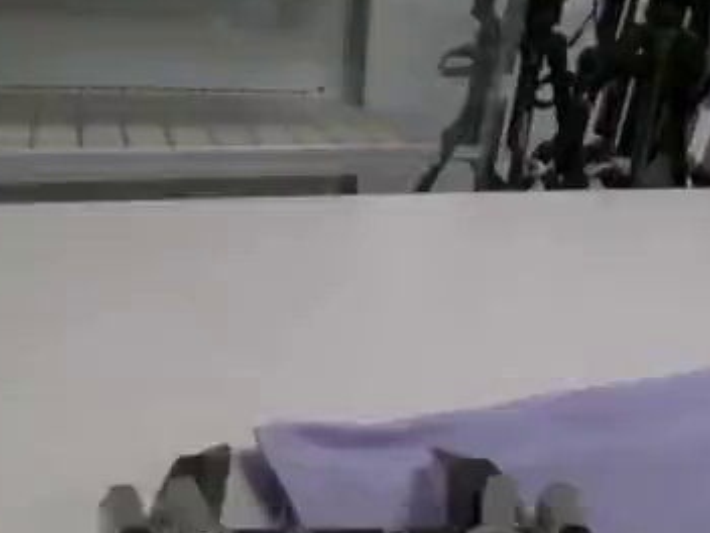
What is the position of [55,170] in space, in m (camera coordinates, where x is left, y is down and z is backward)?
(0.361, -0.115, -0.778)

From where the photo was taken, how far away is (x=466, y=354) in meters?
0.310

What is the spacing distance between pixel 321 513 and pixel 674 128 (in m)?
1.398

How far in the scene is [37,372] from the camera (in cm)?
25.5

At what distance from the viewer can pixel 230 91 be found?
1.187m

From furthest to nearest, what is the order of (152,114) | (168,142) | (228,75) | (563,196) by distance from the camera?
(228,75), (152,114), (168,142), (563,196)

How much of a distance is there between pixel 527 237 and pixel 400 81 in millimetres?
866

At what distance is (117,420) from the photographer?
0.234 metres

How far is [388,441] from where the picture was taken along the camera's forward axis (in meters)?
0.242

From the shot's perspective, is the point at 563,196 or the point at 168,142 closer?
the point at 563,196

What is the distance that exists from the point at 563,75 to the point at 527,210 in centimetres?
64.0

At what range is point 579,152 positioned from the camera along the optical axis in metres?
1.085

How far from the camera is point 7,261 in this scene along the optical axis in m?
0.346

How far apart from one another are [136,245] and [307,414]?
184 mm

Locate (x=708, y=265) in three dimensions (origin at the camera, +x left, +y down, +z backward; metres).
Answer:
(-0.231, 0.000, -0.458)

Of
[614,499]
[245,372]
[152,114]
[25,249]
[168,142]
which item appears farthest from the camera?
[152,114]

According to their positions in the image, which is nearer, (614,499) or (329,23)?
(614,499)

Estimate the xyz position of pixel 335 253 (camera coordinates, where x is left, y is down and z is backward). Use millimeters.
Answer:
(13, -7, -405)

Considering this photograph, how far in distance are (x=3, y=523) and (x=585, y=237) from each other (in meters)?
0.410

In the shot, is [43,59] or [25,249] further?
[43,59]

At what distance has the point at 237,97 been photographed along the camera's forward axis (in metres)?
1.154

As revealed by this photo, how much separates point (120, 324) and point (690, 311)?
0.307m

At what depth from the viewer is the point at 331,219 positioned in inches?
18.16
